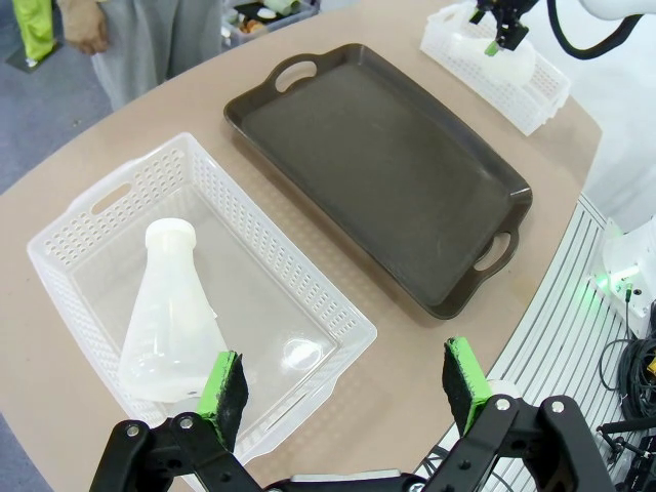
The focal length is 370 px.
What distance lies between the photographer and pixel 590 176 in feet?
4.283

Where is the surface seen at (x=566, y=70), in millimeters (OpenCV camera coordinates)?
(940, -708, 1118)

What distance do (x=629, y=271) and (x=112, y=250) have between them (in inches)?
37.39

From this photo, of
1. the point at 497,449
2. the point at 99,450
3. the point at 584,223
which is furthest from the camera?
the point at 584,223

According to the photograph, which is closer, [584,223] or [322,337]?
[322,337]

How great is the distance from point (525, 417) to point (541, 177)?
1.953 feet

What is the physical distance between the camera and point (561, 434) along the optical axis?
0.244 ft

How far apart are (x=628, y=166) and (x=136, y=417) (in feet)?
5.592

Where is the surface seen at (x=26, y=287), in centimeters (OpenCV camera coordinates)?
(-35.3, 4.3, 33.1)

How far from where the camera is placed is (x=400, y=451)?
0.355 m

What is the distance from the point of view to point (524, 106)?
556 mm

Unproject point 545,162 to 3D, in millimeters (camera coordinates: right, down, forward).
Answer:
(398, -160, 582)

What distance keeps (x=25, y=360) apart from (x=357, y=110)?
550mm

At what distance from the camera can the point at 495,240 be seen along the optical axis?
48.0cm

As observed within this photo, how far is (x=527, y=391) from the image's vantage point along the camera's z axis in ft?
1.809

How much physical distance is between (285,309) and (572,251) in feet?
2.151

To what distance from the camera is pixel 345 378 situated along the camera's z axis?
0.376 meters

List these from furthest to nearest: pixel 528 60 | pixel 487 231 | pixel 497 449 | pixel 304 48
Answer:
pixel 528 60 > pixel 304 48 > pixel 487 231 > pixel 497 449

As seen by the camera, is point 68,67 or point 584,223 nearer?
point 584,223

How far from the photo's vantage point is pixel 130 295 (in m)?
0.359

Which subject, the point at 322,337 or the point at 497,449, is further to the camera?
the point at 322,337

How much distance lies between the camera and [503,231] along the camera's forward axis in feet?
1.575

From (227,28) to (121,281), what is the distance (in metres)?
1.787
